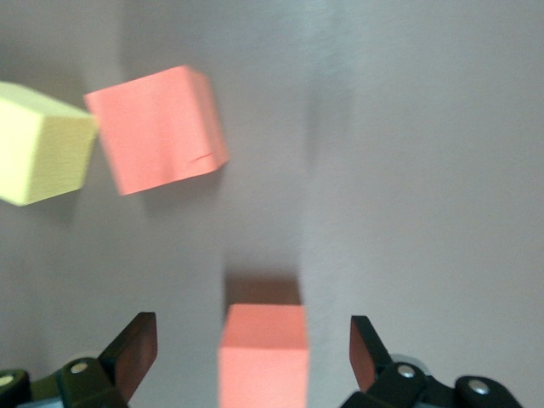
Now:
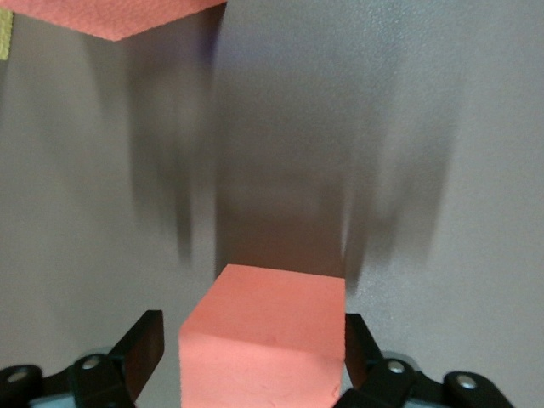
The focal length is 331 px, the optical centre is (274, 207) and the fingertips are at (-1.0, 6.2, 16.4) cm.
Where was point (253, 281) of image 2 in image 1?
[252, 313]
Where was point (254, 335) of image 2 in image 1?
[260, 344]
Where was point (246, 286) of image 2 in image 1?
[248, 317]
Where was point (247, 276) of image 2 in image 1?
[248, 311]
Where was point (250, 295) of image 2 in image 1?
[251, 324]
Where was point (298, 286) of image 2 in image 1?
[277, 315]
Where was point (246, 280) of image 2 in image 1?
[248, 313]
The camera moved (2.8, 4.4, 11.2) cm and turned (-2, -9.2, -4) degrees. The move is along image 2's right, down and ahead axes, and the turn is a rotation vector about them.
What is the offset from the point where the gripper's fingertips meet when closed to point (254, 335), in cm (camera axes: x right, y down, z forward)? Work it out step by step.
In image 1: (260, 344)
Lens distortion: small
Corrected for the turn = (260, 344) rotated by (2, 9.2, 4) degrees = (304, 332)
Disparity in x = 304 - 254 = 50 px
Pixels from centre = 304 - 274 = 30 px
Depth = (focal length · move right - pixels from centre · move ahead) / disparity = (331 · 2.8 - 30 · 11.2) / 50 = (926.8 - 336) / 50 = 590.8 / 50 = 11.8 cm
Right of the camera = (x - centre x) · depth / focal length = (254 - 274) · 11.8 / 331 = -0.7 cm
Down from the camera = (y - centre y) · depth / focal length = (335 - 207) · 11.8 / 331 = 4.6 cm
Offset = (right, down, depth) - fingertips = (-0.7, 4.6, 11.8) - (-1.0, 6.2, 16.4) = (0.3, -1.6, -4.6) cm
Is that point where the fingertips would close? no
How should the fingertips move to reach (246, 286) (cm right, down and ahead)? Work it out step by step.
In image 1: (248, 317)
Lens distortion: small
Corrected for the turn = (248, 317) rotated by (2, 9.2, 4) degrees = (294, 304)
Disparity in x = 294 - 246 = 48 px
Pixels from centre = 294 - 274 = 20 px
Depth = (focal length · move right - pixels from centre · move ahead) / disparity = (331 · 2.8 - 20 · 11.2) / 48 = (926.8 - 224) / 48 = 702.8 / 48 = 14.6 cm
Right of the camera = (x - centre x) · depth / focal length = (246 - 274) · 14.6 / 331 = -1.2 cm
Down from the camera = (y - centre y) · depth / focal length = (286 - 207) · 14.6 / 331 = 3.5 cm
Offset = (right, down, depth) - fingertips = (-1.2, 3.5, 14.6) - (-1.0, 6.2, 16.4) = (-0.2, -2.7, -1.8) cm
Is that point where the fingertips would close? no
